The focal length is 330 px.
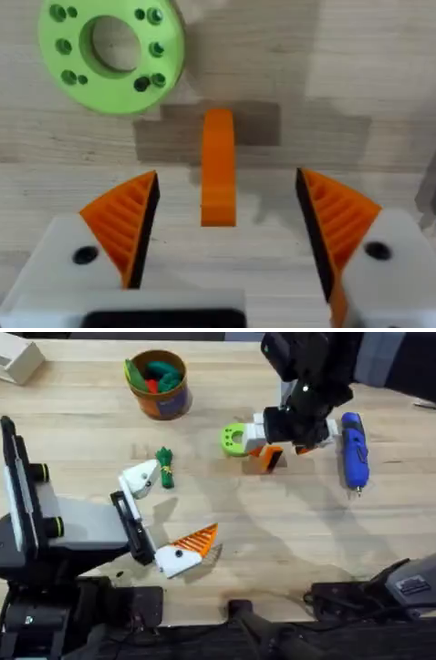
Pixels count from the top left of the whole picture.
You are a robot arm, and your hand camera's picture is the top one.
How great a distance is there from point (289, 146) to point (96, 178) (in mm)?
158

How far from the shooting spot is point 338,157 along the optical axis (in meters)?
0.264

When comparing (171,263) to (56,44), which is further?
(171,263)

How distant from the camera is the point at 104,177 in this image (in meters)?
0.273

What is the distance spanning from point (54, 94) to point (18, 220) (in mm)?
126

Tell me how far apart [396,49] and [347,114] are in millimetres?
54

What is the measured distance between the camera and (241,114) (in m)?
0.248

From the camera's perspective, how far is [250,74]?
0.234m

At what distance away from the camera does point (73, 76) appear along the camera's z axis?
221mm

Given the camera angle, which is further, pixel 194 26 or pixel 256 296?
pixel 256 296

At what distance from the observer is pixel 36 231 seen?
300 millimetres

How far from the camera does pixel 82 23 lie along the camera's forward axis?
0.653 ft

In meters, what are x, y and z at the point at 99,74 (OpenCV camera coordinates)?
(-0.076, -0.057, 0.214)

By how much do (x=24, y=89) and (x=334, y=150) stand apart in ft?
0.774

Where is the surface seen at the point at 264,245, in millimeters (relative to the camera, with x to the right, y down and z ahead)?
(43, 75, 307)

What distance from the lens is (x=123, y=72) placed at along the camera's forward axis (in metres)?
0.228

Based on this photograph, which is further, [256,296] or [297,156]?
[256,296]
